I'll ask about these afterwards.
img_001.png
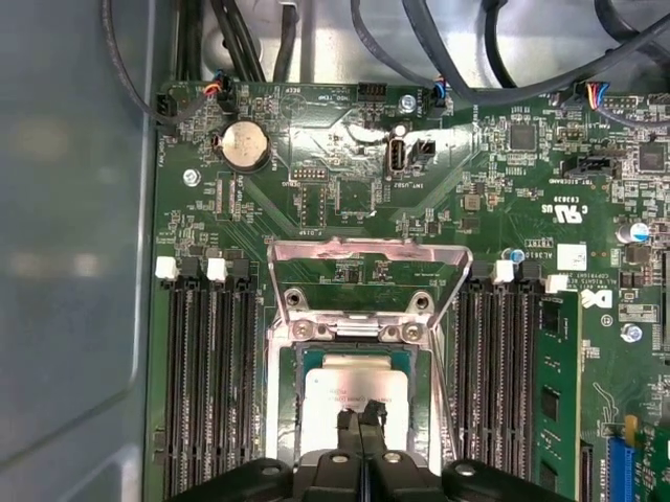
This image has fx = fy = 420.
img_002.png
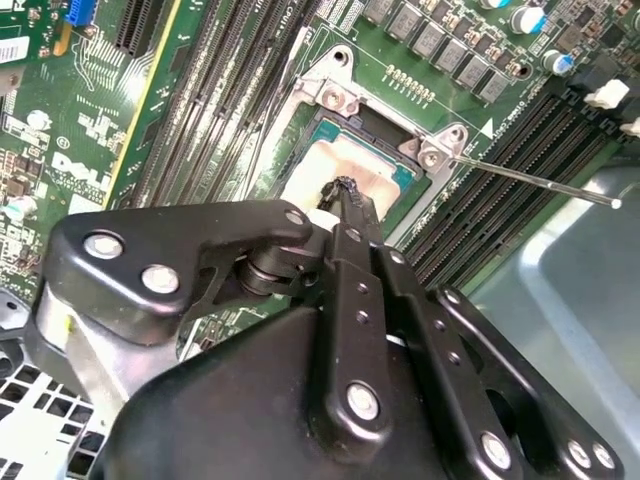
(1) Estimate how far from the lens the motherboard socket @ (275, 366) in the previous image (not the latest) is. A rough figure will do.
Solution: 179 mm.
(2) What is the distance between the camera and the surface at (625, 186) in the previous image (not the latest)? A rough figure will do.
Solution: 184 mm.
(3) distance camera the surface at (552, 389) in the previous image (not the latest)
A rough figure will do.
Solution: 164 mm.
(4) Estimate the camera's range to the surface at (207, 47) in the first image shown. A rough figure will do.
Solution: 203 mm.
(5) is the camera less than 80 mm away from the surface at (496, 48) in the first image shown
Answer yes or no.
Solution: No.
